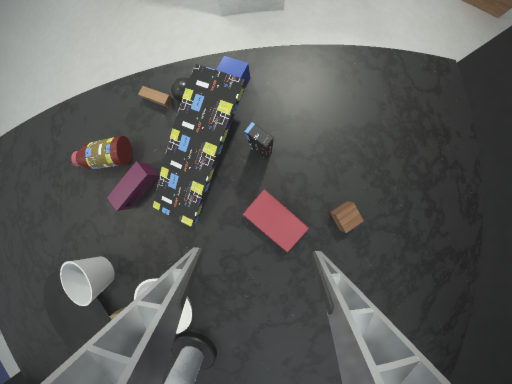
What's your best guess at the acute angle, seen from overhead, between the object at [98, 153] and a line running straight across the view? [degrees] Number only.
3
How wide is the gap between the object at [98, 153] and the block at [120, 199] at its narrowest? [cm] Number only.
2.4
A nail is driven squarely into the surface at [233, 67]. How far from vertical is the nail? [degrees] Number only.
0
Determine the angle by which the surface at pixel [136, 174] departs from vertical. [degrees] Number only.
90
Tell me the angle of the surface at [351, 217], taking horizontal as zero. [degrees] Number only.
0
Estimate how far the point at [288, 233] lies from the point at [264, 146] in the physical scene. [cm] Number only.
14.8
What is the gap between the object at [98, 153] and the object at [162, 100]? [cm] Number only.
7.7
